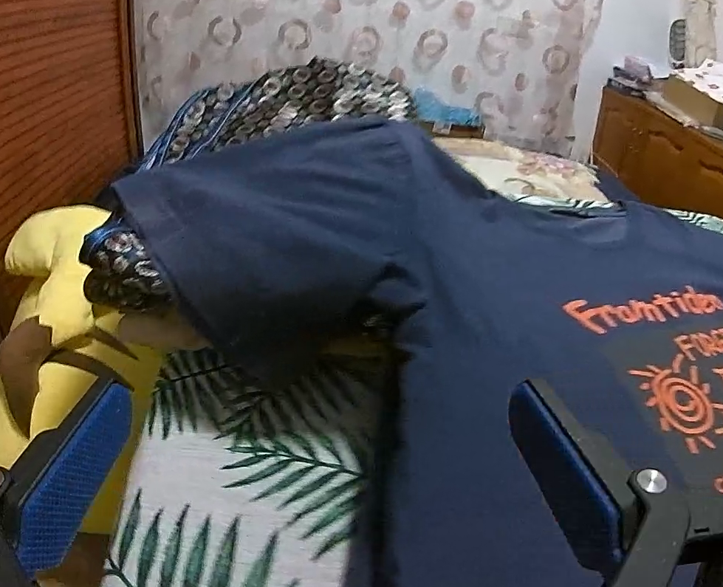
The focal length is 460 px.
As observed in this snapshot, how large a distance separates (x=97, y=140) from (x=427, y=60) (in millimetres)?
1540

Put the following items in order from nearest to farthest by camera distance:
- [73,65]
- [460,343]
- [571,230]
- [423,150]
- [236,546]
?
1. [236,546]
2. [460,343]
3. [423,150]
4. [571,230]
5. [73,65]

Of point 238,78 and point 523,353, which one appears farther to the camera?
point 238,78

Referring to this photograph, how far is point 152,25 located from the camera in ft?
5.590

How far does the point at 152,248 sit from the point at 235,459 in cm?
11.1

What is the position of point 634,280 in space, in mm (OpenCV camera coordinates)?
(240, -7, 347)

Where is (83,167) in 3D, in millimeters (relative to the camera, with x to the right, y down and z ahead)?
(-623, -277, 862)

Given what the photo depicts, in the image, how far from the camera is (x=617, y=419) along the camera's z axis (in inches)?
9.05

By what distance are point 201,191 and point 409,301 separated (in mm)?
127

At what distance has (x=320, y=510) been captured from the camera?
7.33 inches

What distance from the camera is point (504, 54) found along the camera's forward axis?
6.095 ft

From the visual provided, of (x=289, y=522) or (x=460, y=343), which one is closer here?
(x=289, y=522)

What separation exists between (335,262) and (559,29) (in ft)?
7.213

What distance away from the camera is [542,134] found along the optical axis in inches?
81.35

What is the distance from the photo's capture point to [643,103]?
1677mm

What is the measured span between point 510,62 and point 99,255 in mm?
2160

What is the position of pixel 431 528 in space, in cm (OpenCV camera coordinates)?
(3.2, 10.1, 17.7)

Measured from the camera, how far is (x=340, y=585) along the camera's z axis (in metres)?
0.158

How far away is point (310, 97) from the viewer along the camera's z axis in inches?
14.40

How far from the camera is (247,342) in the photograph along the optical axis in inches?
7.94

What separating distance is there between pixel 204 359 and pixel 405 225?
0.140 m

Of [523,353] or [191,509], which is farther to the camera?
[523,353]

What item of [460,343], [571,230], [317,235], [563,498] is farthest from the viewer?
[571,230]
